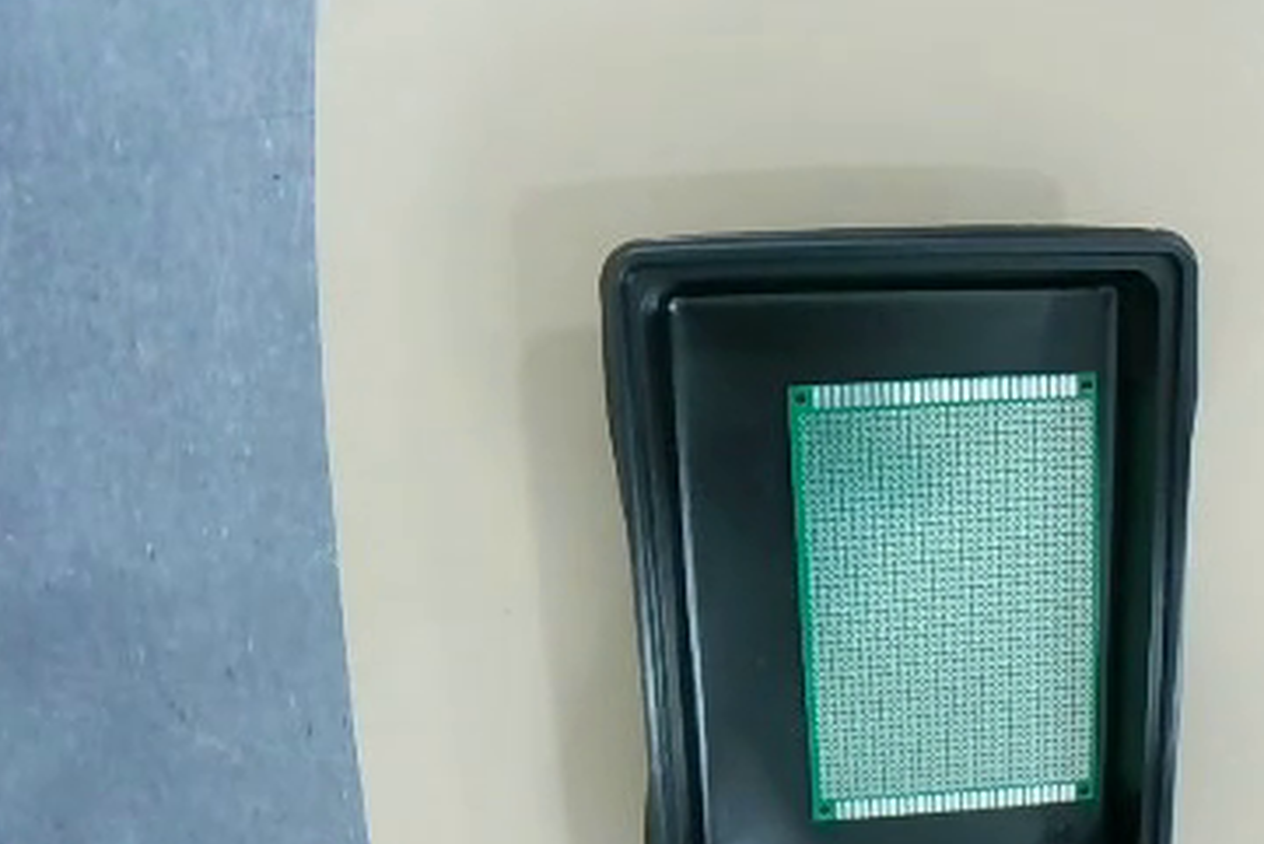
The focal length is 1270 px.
### To push the green board at [947, 492] off the farther of the photo's left and right edges, which side of it do I poke, right or left?
right

### Would the green board at [947, 492] be cut away before the middle if you cropped the photo bit by bit from its left side?
no

